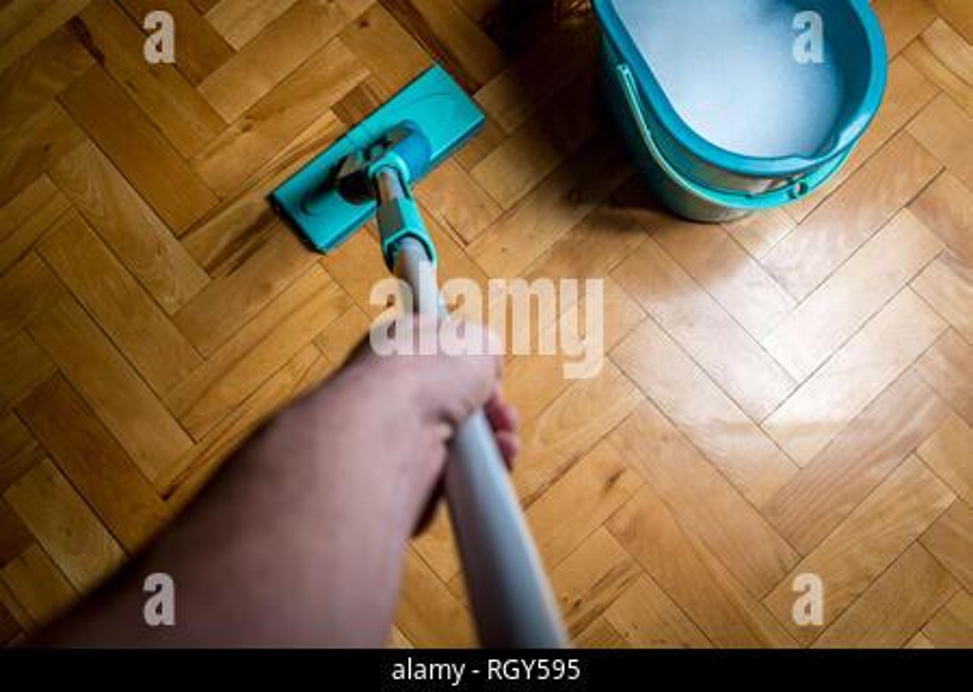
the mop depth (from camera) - 1.3 metres
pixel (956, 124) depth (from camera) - 1.6 metres
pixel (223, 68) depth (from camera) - 1.6 metres
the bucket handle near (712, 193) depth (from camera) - 1.5 metres
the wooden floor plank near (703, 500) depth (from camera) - 1.5 metres
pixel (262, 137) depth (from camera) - 1.6 metres
